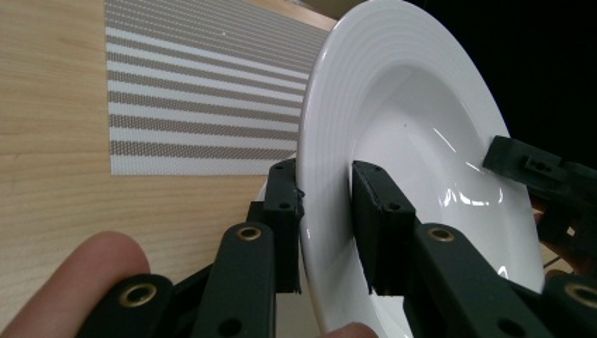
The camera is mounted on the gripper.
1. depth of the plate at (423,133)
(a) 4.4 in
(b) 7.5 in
b
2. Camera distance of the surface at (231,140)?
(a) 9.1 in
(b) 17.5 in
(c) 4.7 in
a
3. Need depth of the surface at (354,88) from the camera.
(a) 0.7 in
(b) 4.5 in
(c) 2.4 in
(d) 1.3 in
b
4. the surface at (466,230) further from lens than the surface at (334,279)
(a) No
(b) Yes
b
